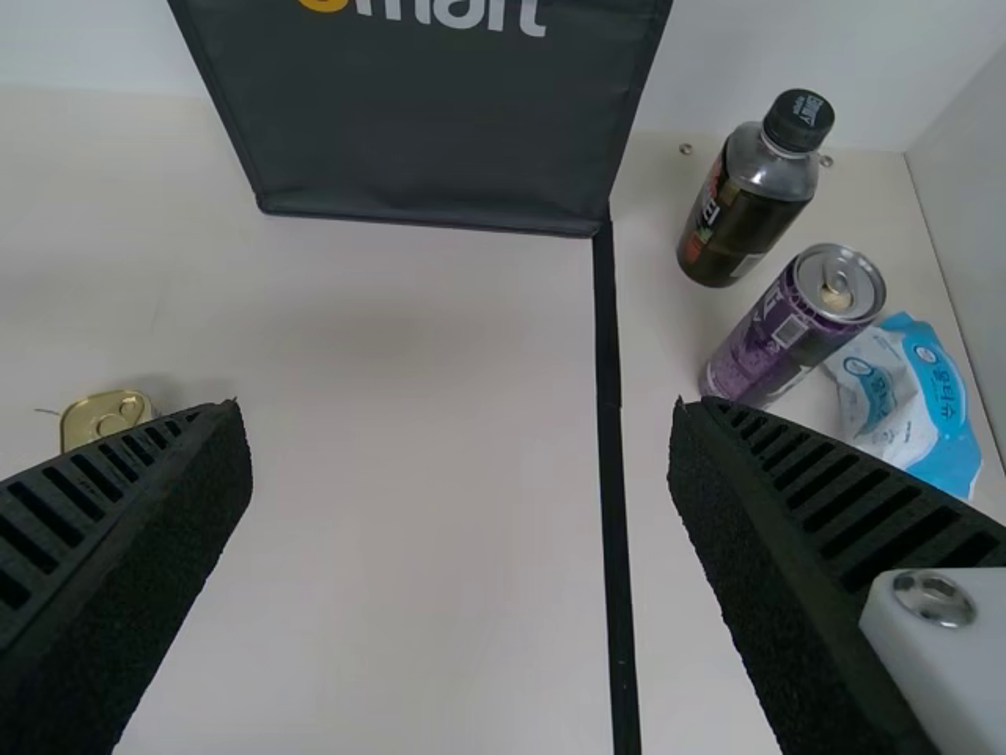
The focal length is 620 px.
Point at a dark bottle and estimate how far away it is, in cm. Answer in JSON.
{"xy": [752, 195], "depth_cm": 43.0}
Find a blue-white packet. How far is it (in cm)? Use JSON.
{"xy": [903, 400], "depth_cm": 42.7}
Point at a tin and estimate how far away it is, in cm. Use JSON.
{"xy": [104, 417], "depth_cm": 39.7}
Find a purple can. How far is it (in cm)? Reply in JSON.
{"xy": [785, 331], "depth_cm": 36.9}
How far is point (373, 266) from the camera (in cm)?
51.2
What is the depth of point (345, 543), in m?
0.418
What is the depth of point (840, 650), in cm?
6.1
